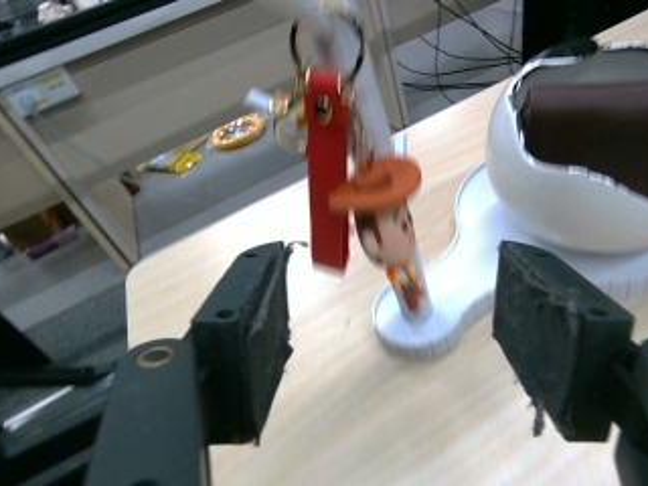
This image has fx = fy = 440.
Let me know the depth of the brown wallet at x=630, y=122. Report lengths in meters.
0.214 meters
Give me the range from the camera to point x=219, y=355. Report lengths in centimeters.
7.3 centimeters
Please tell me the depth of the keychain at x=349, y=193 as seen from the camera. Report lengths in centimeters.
18.9 centimeters
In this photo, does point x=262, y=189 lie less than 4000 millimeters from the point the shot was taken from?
Yes
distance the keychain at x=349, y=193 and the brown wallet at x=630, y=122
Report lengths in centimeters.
15.5 centimeters
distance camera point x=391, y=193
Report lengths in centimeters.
18.6 centimeters
